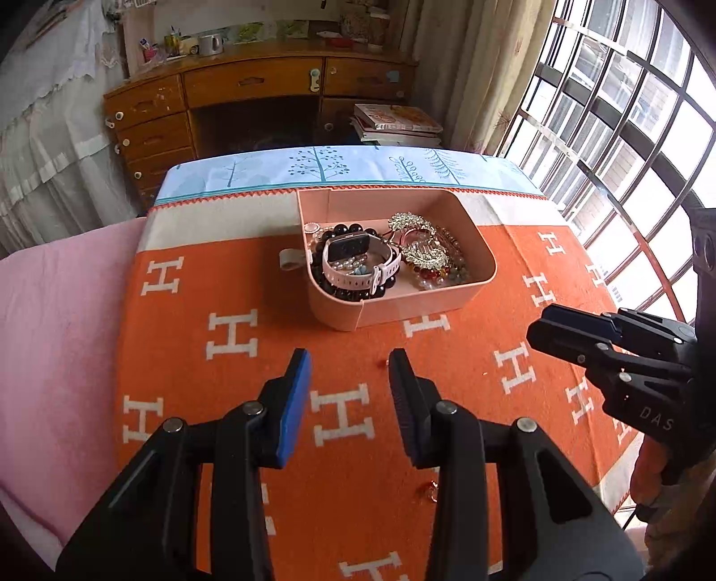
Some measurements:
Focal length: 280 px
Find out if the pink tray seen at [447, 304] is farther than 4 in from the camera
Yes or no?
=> Yes.
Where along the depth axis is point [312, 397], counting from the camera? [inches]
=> Close to 7.8 in.
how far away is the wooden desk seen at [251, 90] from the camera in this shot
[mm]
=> Maybe 737 mm.
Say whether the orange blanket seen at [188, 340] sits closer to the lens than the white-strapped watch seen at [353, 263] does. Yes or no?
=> Yes.
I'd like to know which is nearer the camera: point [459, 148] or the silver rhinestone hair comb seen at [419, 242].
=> That would be the silver rhinestone hair comb seen at [419, 242].
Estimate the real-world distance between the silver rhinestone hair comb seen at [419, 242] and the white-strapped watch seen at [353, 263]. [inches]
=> Estimated: 2.7 in.
